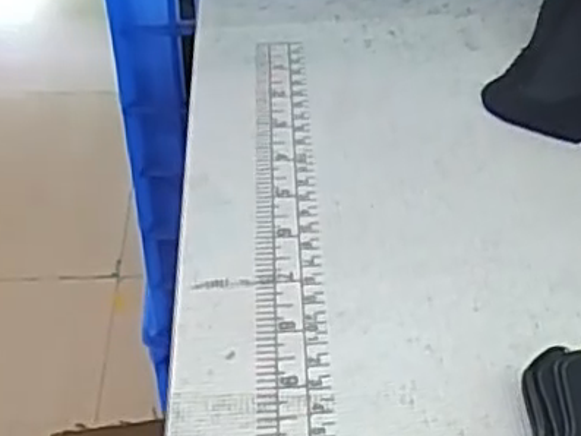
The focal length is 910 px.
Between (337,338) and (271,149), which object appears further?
(271,149)

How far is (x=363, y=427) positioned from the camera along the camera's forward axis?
0.31 m

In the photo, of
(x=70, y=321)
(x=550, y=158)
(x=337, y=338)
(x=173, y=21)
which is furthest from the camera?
(x=70, y=321)

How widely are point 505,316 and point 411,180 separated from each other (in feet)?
0.28

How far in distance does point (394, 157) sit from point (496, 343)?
0.12 m

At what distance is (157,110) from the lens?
658mm

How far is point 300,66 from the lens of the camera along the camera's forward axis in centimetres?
48.6

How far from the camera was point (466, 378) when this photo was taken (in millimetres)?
330

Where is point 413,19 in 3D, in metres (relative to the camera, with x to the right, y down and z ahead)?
(0.072, -0.116, 0.525)

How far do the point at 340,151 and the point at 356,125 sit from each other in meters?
0.02

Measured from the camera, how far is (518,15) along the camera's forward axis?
52.7 cm

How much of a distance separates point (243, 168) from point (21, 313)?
107.6 centimetres

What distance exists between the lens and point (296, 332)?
0.35 metres

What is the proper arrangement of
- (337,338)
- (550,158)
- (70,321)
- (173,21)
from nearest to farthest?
(337,338)
(550,158)
(173,21)
(70,321)

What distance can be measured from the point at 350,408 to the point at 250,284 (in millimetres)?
70

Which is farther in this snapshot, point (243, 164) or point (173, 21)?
point (173, 21)

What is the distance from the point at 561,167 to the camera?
0.42 meters

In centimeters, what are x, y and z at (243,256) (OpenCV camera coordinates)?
(-1.9, 1.5, 37.2)

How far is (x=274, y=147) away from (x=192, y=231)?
6.7 cm

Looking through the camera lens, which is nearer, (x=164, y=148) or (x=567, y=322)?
(x=567, y=322)

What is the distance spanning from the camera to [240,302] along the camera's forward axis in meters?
0.36

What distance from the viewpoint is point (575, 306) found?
355 millimetres

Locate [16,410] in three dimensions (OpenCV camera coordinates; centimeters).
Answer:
(-39.5, 27.7, 138.5)
